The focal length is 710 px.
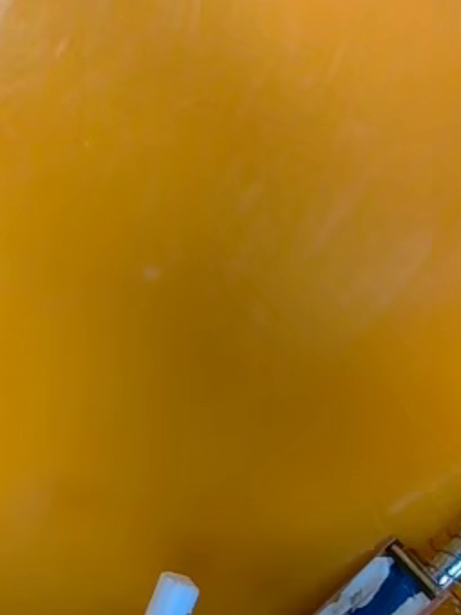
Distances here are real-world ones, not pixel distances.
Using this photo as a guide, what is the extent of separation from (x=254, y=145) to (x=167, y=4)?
2.0 centimetres

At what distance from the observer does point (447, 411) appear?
11.4 cm

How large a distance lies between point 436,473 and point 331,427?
0.02 m

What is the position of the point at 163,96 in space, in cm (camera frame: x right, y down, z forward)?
(-0.8, -2.5, 8.7)

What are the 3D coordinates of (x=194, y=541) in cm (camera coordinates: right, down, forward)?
(-0.6, 3.8, 11.2)

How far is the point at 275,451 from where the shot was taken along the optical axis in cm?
10.9

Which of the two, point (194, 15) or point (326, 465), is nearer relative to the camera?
point (194, 15)

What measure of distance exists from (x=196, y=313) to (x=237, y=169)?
20mm

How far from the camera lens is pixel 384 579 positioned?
114 mm

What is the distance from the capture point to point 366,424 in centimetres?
11.2

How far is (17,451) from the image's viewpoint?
0.10m

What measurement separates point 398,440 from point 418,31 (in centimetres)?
5.9

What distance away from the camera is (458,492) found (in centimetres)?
12.1

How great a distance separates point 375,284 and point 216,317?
0.02m

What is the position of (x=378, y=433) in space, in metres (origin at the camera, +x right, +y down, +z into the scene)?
(0.023, 0.020, 0.113)

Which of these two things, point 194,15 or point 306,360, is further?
point 306,360

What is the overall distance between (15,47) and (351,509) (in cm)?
8.5

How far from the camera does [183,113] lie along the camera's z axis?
3.47 inches

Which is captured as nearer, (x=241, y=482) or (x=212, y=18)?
(x=212, y=18)

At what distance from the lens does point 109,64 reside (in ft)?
0.28

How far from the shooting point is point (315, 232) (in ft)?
0.32
